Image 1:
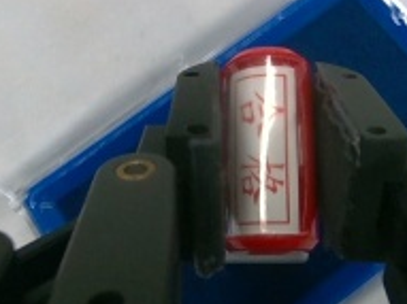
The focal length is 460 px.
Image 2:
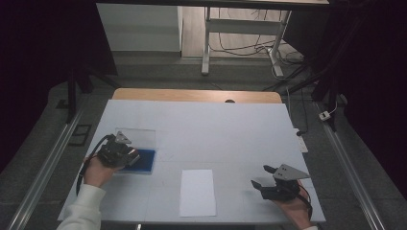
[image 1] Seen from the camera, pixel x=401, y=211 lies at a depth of 7.8 centimetres.
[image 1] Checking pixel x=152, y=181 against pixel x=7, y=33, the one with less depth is pixel x=152, y=181.
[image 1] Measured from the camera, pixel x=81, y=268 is 6.1 centimetres away.
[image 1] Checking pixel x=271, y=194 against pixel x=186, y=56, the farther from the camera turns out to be pixel x=186, y=56.
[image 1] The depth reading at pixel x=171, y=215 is 7.0 centimetres.
